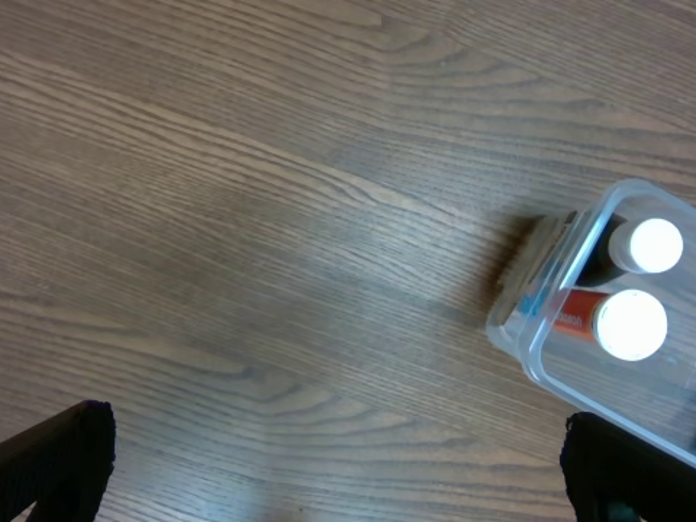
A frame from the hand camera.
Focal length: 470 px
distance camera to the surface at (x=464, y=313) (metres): 0.36
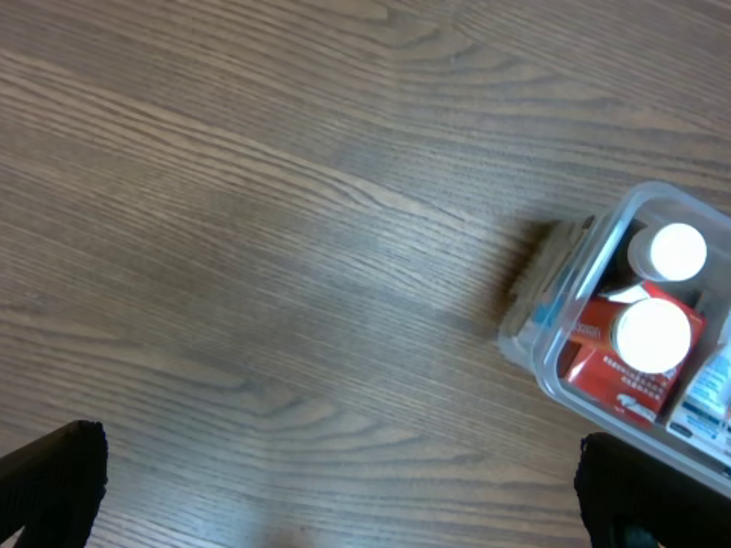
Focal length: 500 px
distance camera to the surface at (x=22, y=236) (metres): 0.33
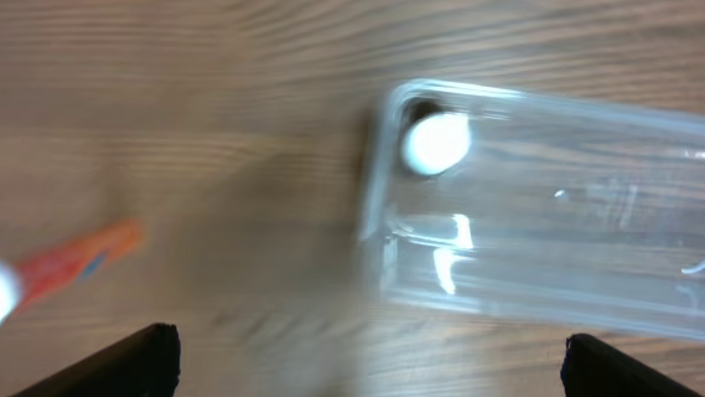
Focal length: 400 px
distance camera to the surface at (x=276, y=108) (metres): 0.32
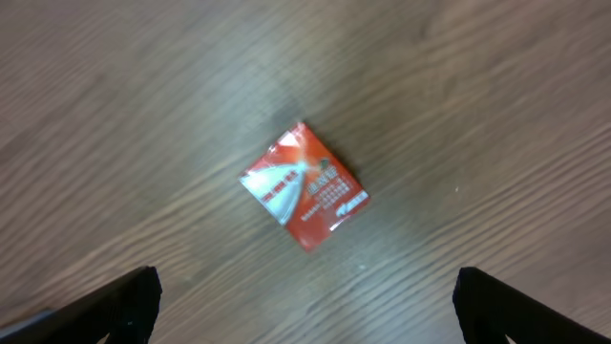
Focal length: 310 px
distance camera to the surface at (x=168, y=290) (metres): 0.30
